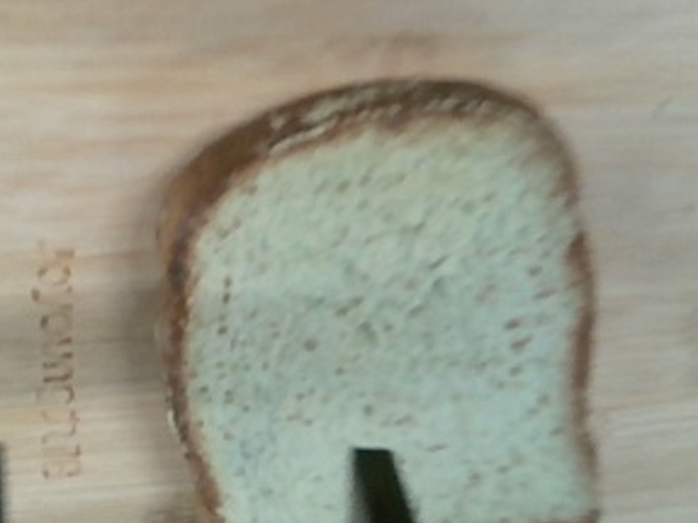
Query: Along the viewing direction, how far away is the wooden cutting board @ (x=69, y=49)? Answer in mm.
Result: 196 millimeters
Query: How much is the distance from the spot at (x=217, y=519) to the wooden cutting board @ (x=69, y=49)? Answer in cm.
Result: 12.5 centimeters
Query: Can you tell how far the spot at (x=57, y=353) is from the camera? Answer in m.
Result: 0.231 meters
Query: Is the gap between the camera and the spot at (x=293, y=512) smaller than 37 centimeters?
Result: yes
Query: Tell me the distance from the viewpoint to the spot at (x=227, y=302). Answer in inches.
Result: 8.6 inches
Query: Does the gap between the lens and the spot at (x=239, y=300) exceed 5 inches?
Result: yes
